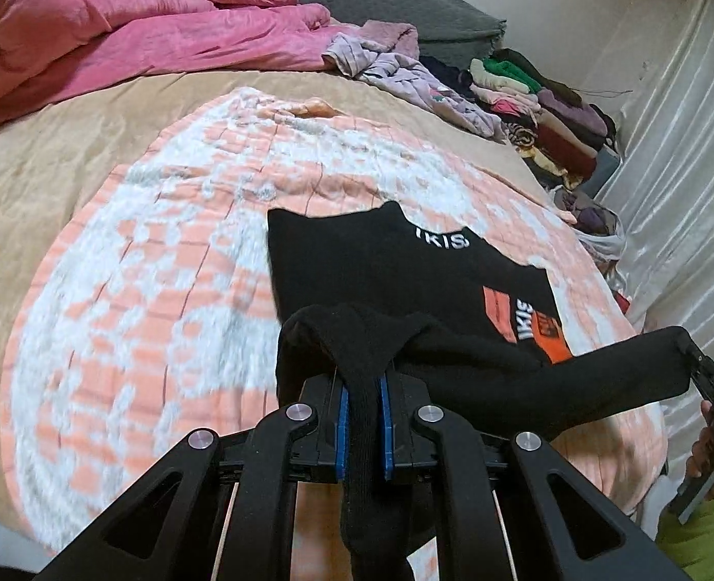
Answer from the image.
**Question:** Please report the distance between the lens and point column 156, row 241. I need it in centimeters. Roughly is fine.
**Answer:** Roughly 24 cm from the viewpoint.

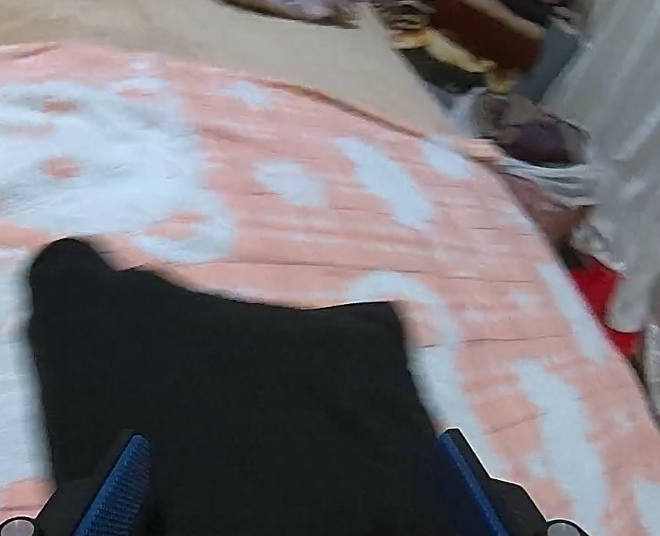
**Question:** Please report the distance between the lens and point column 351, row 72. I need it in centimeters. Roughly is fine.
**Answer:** Roughly 70 cm from the viewpoint.

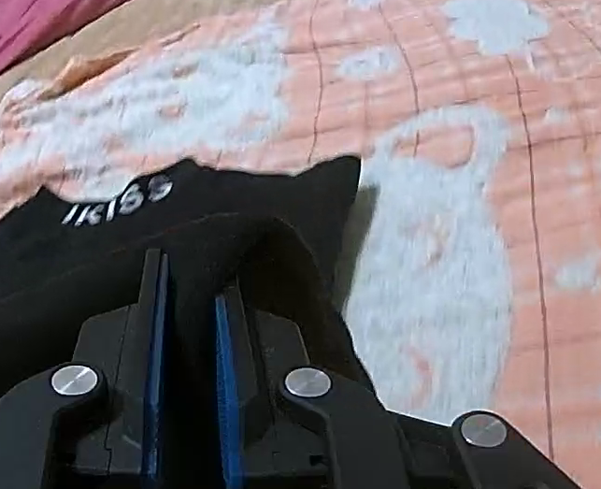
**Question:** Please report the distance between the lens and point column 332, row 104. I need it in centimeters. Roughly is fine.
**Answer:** Roughly 47 cm from the viewpoint.

